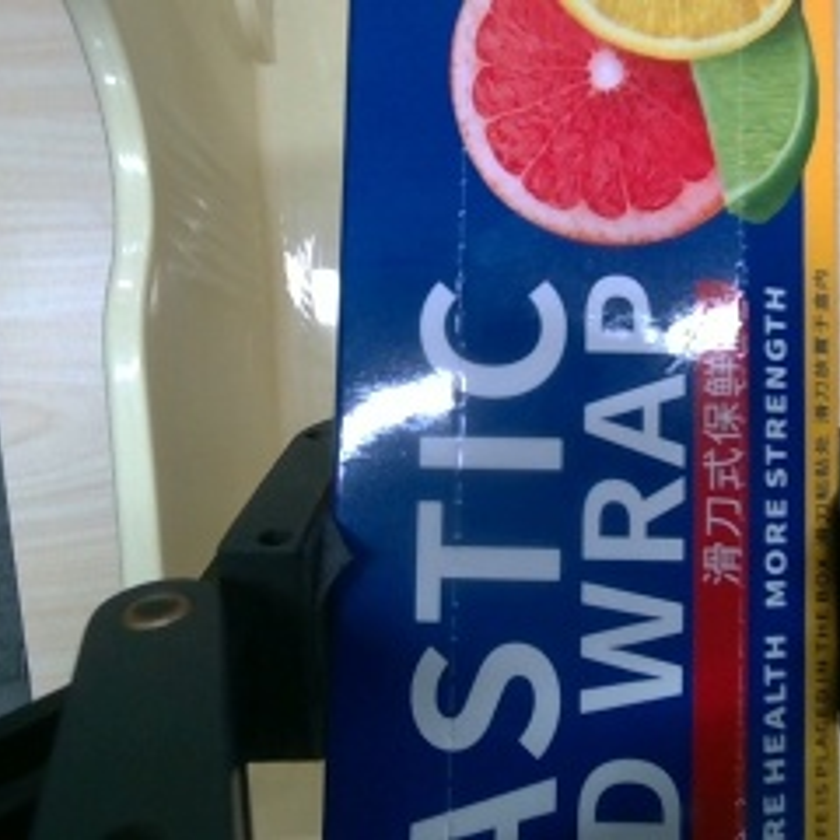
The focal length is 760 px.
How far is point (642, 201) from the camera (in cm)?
7.9
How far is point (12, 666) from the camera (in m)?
0.950
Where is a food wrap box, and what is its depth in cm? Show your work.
Position in the image: (586, 656)
Endpoints: (341, 420), (834, 420)
Size in pixels = 834 - 341 = 493 px
Real size ≈ 5.1 cm
Depth = focal length · real size / size in pixels = 760 · 5.1 / 493 = 7.9 cm
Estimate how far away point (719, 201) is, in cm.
7.9
